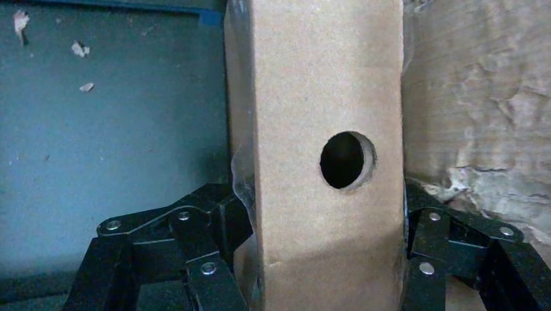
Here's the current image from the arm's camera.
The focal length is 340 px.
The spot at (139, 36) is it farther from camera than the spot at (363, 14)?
Yes.

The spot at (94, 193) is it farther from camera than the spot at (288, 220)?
Yes.

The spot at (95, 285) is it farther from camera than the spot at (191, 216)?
No.

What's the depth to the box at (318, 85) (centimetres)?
About 11.3 cm.

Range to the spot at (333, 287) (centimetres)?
About 11.6 cm.

